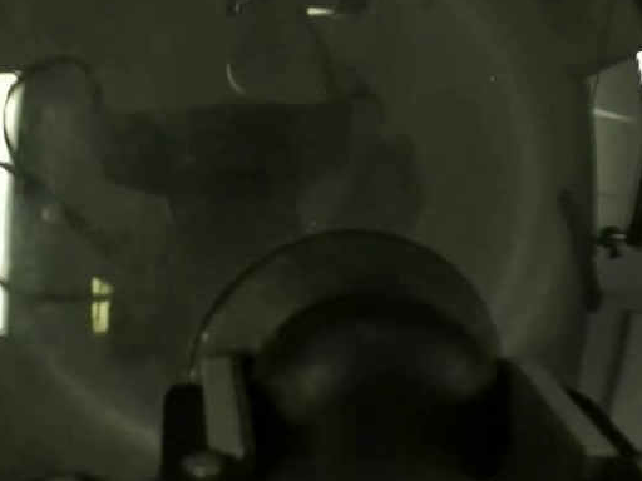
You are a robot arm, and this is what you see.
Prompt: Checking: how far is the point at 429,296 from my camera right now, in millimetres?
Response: 165 mm, roughly.

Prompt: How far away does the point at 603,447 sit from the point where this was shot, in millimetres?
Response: The depth is 137 mm.

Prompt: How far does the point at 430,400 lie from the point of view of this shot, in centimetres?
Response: Looks like 15.2 cm.

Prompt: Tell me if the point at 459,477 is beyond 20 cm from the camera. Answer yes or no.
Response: no

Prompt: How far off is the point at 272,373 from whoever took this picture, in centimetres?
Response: Close to 15.2 cm.

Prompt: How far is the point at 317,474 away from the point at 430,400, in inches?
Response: Roughly 0.9 in in a straight line.

